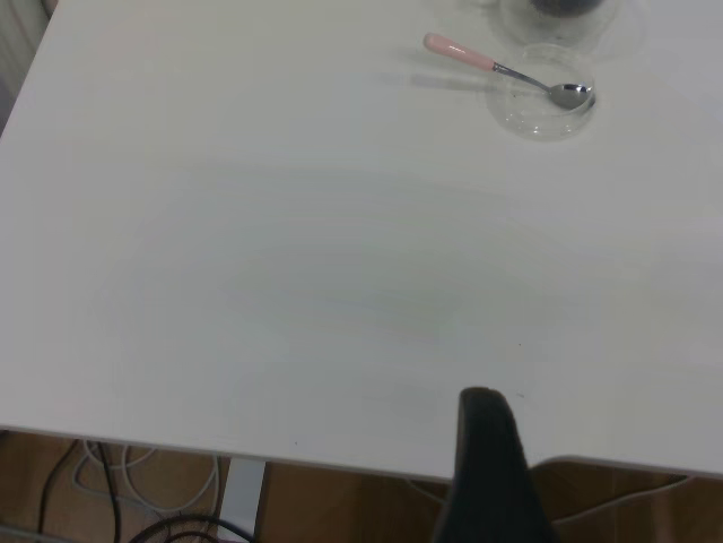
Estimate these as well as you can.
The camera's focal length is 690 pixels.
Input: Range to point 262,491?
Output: 49.4 inches
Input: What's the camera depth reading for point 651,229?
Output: 20.8 inches
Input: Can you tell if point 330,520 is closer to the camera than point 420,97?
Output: No
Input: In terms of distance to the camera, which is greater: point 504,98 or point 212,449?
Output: Point 504,98
